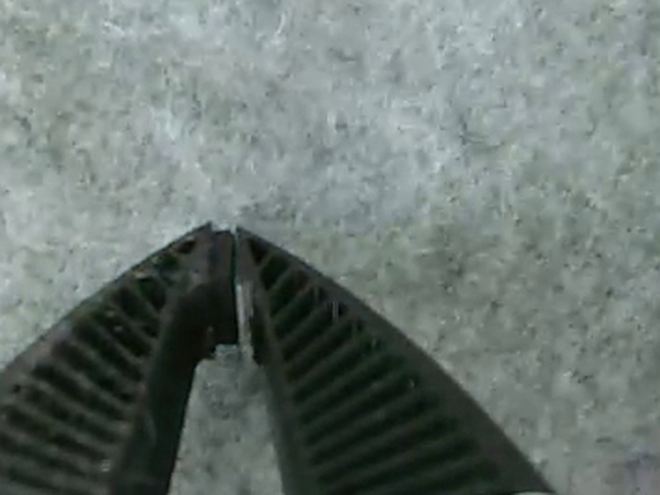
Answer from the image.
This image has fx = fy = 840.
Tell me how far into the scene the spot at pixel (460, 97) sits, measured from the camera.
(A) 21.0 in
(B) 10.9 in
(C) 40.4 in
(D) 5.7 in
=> (D) 5.7 in
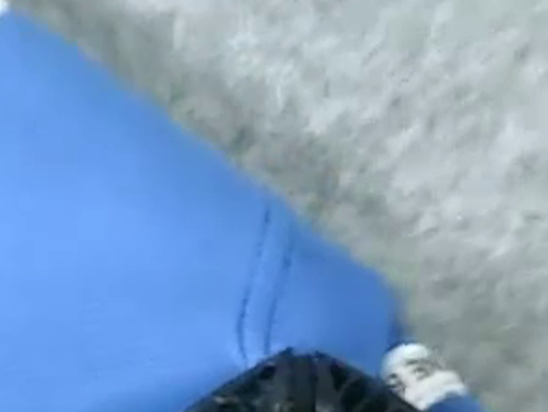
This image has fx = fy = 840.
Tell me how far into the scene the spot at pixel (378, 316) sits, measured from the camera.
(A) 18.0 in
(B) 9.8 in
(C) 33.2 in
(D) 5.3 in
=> (D) 5.3 in
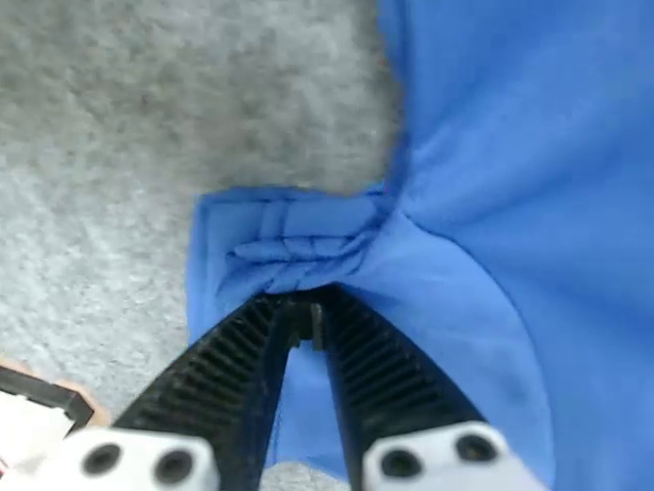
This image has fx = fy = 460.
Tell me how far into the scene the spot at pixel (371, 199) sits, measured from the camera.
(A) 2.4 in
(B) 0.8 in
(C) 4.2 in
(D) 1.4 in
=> (C) 4.2 in
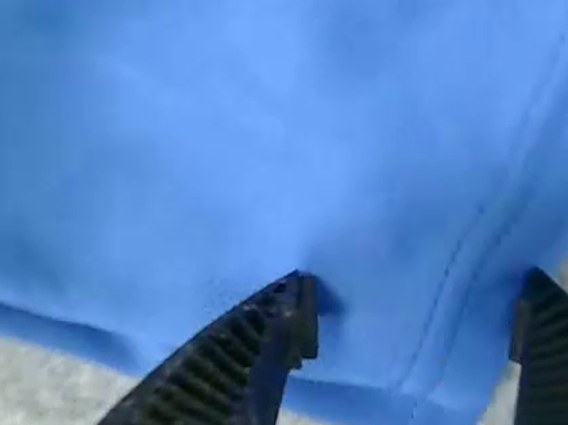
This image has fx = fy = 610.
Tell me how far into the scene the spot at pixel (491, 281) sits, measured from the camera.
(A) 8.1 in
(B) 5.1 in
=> (B) 5.1 in
